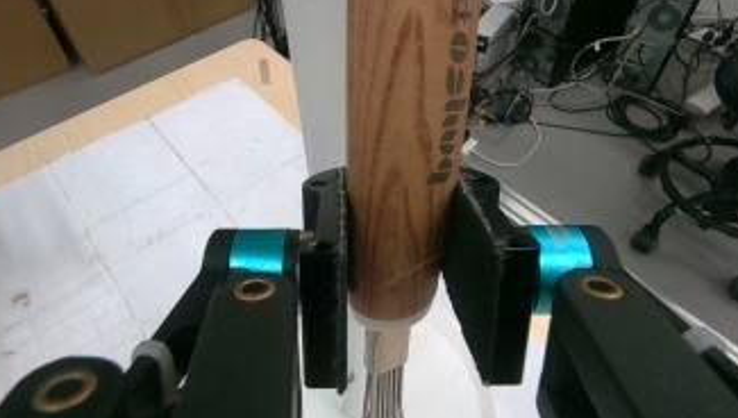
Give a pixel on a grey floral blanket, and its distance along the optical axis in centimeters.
I can't tell, because I don't see any grey floral blanket.
Can you tell how far the point at (114, 339) is from the camera?
42.5cm.
